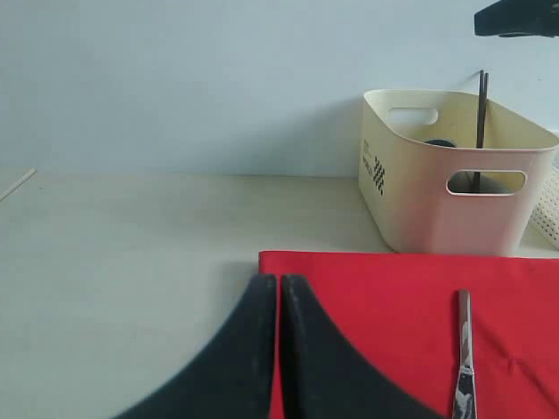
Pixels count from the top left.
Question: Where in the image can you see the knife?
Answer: (463,351)

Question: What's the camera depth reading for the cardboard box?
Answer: not in view

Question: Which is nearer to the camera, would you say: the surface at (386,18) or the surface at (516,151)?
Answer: the surface at (516,151)

